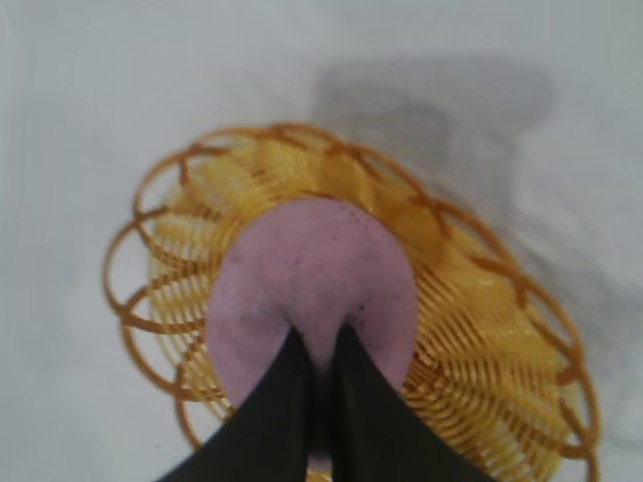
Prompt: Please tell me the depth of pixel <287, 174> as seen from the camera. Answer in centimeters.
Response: 18.7

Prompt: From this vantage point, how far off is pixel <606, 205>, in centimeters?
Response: 18.0

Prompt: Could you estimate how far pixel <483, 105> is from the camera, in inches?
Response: 7.3

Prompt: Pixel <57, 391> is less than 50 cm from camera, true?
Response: yep

